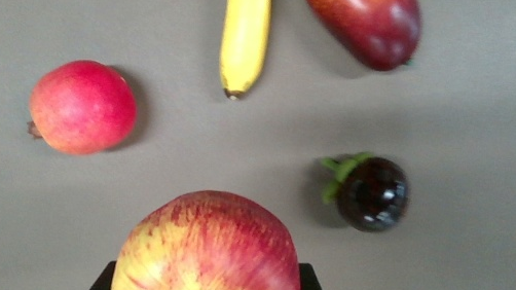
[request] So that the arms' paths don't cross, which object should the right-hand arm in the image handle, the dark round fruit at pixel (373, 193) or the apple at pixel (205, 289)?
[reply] the dark round fruit
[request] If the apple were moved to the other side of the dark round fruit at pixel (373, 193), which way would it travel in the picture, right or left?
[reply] right
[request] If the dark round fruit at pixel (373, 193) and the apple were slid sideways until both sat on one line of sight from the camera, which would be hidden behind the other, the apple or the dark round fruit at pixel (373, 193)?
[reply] the dark round fruit
